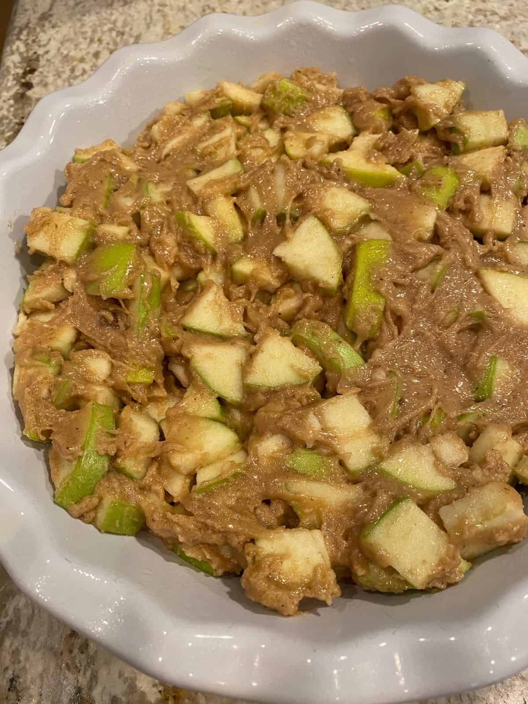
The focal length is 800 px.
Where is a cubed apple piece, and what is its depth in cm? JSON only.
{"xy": [89, 457], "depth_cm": 30.9}
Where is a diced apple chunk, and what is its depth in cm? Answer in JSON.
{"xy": [365, 291], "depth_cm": 32.8}
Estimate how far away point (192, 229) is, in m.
0.348
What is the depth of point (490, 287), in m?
0.329
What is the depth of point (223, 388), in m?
0.324
